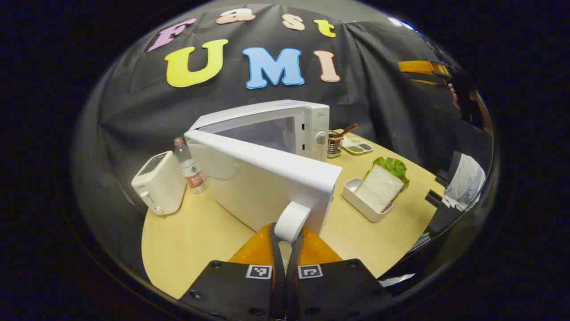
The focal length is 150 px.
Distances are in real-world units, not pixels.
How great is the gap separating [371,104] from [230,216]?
3.992 ft

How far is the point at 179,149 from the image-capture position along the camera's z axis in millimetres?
376

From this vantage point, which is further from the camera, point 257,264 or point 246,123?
point 246,123

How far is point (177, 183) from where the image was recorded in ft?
1.343

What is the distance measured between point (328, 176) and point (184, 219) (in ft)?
1.531

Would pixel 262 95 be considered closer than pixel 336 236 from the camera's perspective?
No

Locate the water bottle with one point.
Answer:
(189, 167)

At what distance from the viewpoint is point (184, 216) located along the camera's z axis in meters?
0.348

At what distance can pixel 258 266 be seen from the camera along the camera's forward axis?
65mm

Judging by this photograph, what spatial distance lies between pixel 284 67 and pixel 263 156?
2.692 ft

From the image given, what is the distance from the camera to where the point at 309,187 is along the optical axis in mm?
111

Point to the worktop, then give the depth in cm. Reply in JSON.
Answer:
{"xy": [191, 236], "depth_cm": 28.5}

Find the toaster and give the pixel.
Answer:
(158, 189)

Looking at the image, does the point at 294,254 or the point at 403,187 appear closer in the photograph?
the point at 294,254

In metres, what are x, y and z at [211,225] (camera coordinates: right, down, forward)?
(-0.208, 0.202, 0.331)

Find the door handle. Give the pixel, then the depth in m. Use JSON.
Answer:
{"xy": [292, 222], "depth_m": 0.113}

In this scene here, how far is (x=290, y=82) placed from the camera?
730 millimetres

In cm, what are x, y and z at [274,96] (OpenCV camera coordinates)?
(-5.7, -44.2, 74.1)

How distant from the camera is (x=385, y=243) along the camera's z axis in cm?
23.4

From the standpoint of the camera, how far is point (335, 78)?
0.807m

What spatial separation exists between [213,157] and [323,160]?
0.442 m
